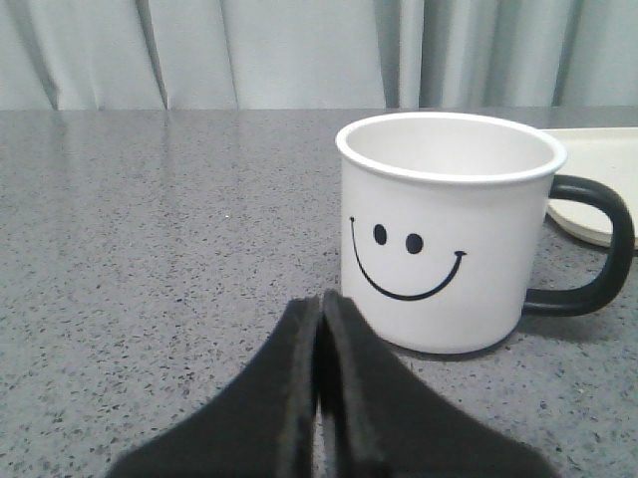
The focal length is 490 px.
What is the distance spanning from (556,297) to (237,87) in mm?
491

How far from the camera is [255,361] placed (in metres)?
0.086

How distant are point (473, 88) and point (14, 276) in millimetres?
564

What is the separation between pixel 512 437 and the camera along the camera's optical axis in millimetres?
176

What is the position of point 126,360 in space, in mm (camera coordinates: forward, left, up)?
(214, 84, -63)

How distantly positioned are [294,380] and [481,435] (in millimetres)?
29

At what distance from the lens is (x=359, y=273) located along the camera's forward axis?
0.706 feet

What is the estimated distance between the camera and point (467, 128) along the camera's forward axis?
24.6cm

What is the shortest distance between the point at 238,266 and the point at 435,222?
13.9 centimetres

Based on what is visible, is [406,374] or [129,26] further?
[129,26]

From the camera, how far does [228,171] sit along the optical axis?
42.2 centimetres

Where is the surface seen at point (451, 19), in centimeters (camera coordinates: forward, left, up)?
(60.1, -16.0, 24.1)

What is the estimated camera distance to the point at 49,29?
1.884 ft

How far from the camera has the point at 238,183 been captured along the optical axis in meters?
0.398

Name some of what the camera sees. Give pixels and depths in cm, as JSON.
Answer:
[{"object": "glossy black C-shaped handle", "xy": [622, 244], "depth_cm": 19.4}]

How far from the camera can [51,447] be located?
175 millimetres

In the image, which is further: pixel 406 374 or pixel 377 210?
pixel 377 210

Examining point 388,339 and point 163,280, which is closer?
point 388,339
